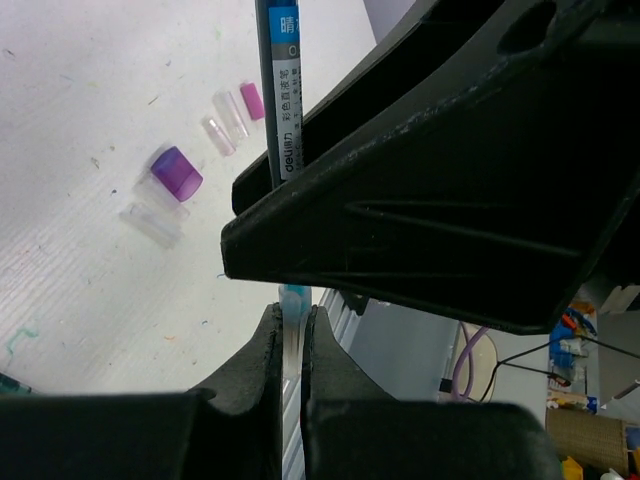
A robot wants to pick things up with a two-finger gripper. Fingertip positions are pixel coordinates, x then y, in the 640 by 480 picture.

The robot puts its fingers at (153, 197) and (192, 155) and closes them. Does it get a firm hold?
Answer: Yes

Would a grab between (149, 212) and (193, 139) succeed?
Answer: Yes

